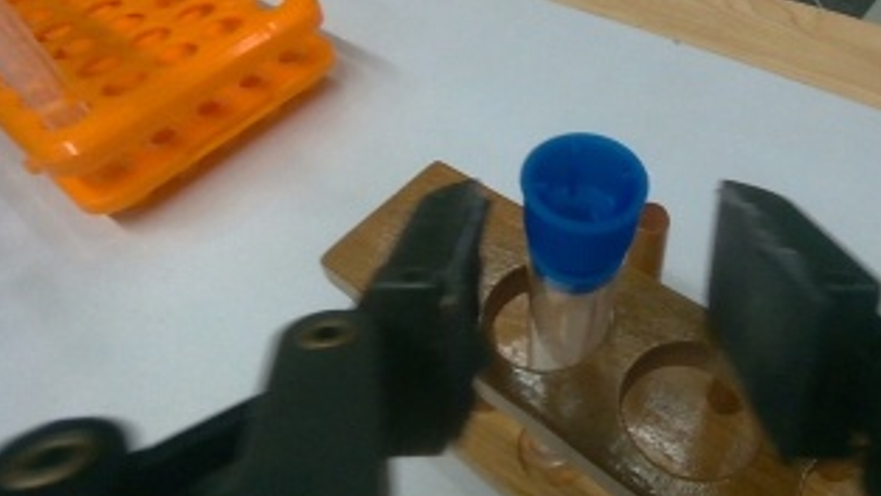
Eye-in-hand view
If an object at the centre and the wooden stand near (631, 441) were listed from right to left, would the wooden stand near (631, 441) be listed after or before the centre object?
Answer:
before
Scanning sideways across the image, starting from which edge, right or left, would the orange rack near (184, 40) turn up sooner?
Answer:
left
